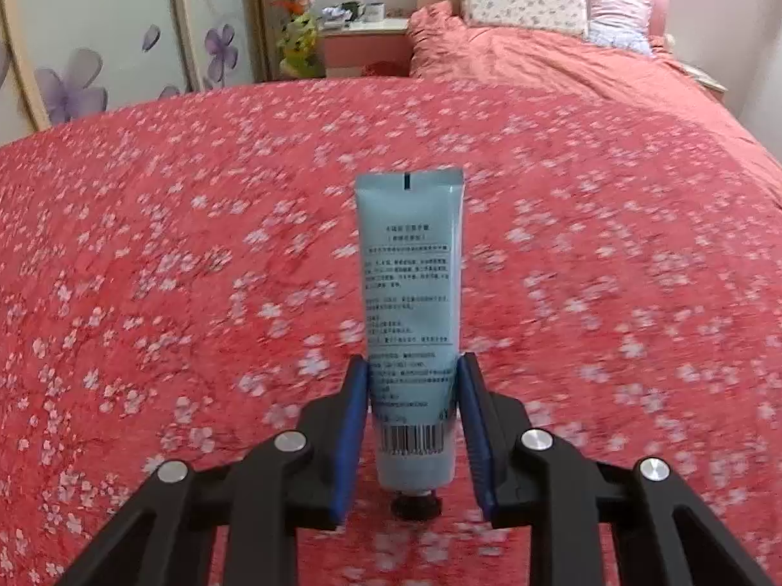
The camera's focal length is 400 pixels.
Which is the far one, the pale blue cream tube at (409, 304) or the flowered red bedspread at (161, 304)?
Of the pale blue cream tube at (409, 304) and the flowered red bedspread at (161, 304), the camera is farther from the flowered red bedspread.
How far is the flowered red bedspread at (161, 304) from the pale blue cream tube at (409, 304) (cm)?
In the real scene, the flowered red bedspread at (161, 304) and the pale blue cream tube at (409, 304) are separated by 14.5 cm, point to point.
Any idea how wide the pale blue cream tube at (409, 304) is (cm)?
From the image, the width of the pale blue cream tube at (409, 304) is estimated at 2.5 cm.
